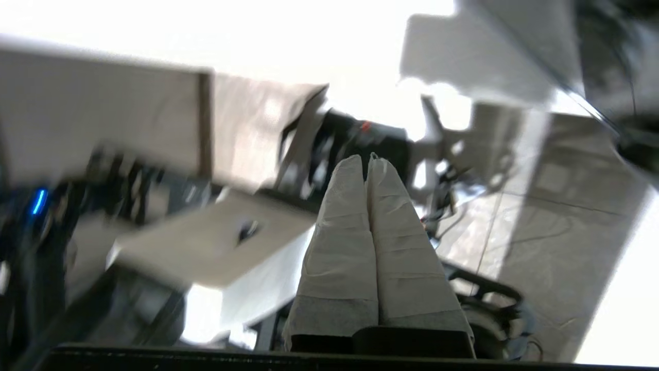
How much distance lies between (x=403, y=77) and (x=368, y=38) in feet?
0.187

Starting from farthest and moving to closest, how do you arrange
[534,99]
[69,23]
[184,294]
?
[69,23], [534,99], [184,294]

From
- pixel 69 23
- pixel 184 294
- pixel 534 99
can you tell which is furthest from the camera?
pixel 69 23

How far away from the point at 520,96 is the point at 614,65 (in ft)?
0.258

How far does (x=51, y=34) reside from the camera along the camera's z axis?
20.79 inches

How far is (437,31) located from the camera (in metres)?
0.338

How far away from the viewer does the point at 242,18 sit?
404mm

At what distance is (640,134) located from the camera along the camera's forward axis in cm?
30.8

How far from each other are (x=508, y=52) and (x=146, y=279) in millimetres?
387

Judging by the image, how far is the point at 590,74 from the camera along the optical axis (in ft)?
1.005

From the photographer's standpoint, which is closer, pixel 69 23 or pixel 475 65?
pixel 475 65

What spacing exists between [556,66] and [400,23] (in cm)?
15.7

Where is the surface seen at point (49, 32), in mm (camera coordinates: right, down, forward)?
(-453, -246, 525)

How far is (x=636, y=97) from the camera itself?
0.300 metres

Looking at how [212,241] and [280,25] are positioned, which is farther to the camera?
[280,25]

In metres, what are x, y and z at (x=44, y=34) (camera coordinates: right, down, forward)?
(-0.467, -0.245, 0.532)

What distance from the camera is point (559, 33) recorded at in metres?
0.305

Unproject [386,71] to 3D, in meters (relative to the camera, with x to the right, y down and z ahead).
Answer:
(0.062, -0.126, 0.366)

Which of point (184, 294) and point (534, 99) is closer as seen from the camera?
point (184, 294)

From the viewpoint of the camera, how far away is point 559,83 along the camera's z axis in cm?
31.6

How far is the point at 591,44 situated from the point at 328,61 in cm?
25.7

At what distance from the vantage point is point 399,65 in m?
0.360
